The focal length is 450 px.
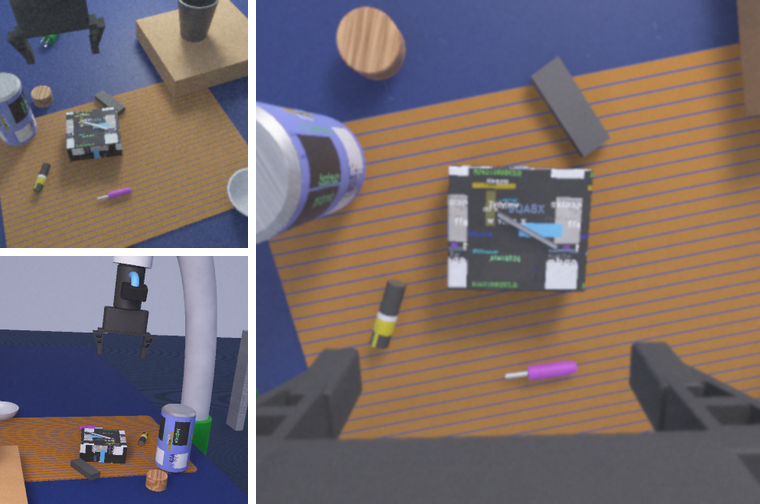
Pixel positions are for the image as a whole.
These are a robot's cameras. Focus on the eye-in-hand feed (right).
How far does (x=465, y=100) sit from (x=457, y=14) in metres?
0.06

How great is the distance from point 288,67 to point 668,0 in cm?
25.6

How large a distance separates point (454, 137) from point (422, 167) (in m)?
0.03

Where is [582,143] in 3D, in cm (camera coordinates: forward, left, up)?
(30.4, -5.0, 7.3)

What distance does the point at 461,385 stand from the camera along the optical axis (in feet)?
1.15

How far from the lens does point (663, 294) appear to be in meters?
0.34

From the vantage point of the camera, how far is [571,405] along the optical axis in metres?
0.36

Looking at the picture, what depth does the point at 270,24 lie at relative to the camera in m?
0.29

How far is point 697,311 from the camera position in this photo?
13.73 inches

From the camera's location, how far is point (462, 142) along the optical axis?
311 millimetres

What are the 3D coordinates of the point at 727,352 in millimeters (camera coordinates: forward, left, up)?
(358, -172, -79)

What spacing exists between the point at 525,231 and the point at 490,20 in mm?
142

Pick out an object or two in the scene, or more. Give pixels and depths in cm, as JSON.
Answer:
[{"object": "box", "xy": [507, 247], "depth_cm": 29.0}, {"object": "battery", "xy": [388, 314], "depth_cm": 32.0}, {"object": "cylinder", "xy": [371, 44], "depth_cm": 27.4}, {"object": "block", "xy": [570, 107], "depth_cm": 29.8}, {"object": "plug", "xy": [546, 370], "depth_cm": 34.2}]

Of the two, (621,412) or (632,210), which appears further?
(621,412)

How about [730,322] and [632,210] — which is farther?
[730,322]

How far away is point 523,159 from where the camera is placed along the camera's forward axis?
31.6 cm

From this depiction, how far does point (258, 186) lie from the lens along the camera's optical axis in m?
0.19
